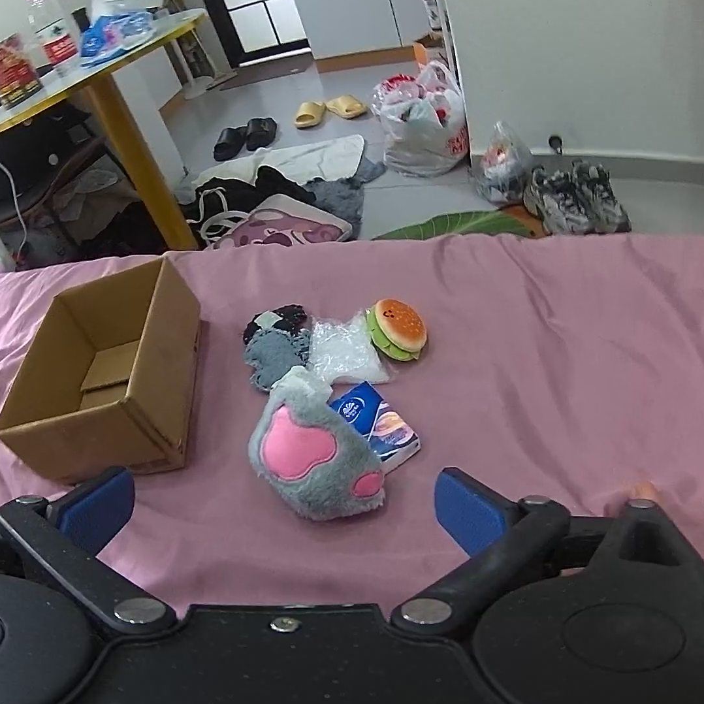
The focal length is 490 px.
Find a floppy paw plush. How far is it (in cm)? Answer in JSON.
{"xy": [322, 469], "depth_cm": 29.2}
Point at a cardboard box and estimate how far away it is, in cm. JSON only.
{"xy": [101, 333], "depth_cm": 53.5}
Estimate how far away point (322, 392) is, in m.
0.379
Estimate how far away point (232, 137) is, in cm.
184.1
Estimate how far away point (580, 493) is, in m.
0.276
